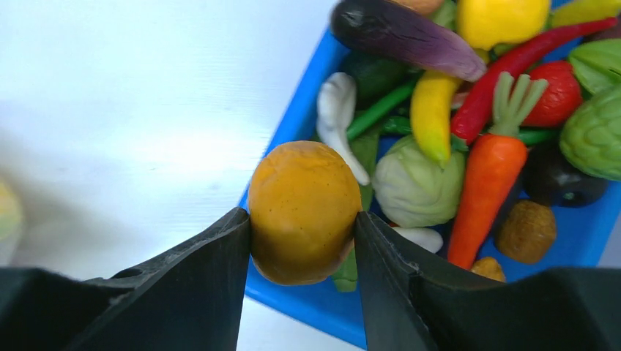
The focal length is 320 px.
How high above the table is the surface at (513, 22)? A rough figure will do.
It's 15 centimetres up.
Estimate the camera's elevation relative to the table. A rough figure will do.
It's 39 centimetres up.
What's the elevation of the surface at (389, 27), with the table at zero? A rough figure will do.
It's 16 centimetres up.
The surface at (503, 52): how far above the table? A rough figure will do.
Its height is 12 centimetres.
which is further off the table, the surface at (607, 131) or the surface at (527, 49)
The surface at (607, 131) is higher.
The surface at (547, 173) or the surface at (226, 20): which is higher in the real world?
The surface at (547, 173) is higher.
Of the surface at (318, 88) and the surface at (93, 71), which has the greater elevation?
The surface at (318, 88) is higher.
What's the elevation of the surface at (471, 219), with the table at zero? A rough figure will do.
It's 12 centimetres up.
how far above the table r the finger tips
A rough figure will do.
The drop is 24 centimetres.
